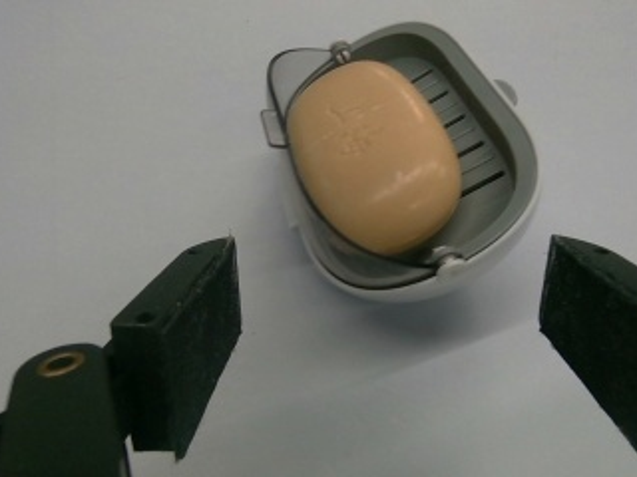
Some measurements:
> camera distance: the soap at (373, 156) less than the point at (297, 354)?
Yes
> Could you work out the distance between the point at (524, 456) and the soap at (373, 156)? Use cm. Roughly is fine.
About 11 cm
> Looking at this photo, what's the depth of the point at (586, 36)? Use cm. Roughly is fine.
About 29 cm
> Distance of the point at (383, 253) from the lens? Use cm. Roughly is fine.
About 15 cm
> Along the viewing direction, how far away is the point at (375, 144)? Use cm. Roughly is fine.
About 15 cm
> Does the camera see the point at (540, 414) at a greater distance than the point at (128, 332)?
Yes
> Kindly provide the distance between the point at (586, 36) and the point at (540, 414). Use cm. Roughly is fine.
About 27 cm
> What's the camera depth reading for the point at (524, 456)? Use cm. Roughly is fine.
About 14 cm
